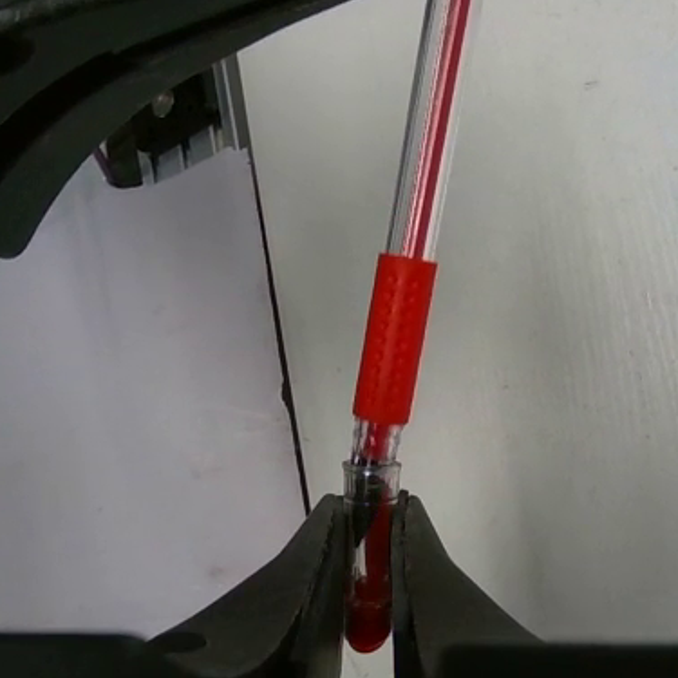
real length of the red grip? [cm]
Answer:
3
